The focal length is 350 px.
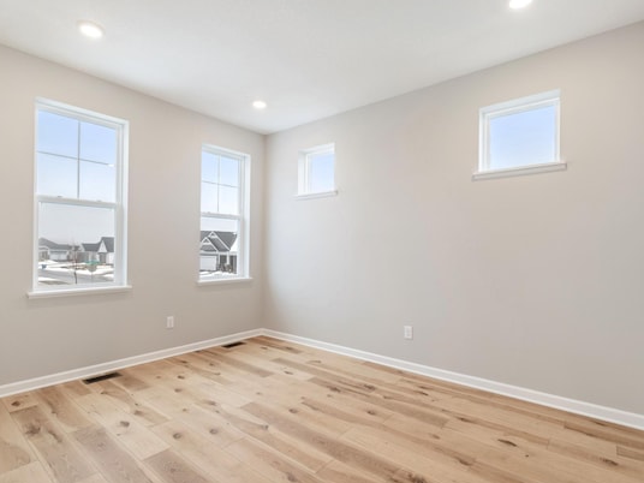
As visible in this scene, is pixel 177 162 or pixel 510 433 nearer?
pixel 510 433

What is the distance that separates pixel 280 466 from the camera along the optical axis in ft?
6.15

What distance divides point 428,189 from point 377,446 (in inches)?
87.5

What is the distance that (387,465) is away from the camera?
1.90 metres

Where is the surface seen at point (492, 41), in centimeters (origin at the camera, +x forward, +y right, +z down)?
(266, 126, -148)

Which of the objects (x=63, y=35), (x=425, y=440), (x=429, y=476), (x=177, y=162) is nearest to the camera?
(x=429, y=476)

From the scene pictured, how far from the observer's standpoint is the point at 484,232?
301cm

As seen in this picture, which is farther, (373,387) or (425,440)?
(373,387)

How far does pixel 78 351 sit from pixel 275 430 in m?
2.06

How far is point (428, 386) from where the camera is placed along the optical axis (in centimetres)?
303

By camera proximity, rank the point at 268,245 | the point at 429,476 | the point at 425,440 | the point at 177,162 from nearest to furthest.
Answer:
the point at 429,476, the point at 425,440, the point at 177,162, the point at 268,245

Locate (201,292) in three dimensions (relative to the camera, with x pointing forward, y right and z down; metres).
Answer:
(4.09, -1.40, 0.59)

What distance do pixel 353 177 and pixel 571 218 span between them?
2.02 meters

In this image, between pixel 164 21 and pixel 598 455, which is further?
pixel 164 21

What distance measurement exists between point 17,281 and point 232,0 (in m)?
2.67

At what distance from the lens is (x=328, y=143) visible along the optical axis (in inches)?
164

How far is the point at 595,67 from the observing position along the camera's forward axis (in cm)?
257

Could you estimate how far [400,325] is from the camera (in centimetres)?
350

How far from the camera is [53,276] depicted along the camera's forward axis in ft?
10.1

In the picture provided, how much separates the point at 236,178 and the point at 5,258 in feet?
8.30

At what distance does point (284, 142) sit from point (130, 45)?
216cm

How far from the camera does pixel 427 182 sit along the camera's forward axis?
3351 mm

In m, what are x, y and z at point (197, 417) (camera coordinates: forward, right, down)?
(2.40, -0.85, 1.21)
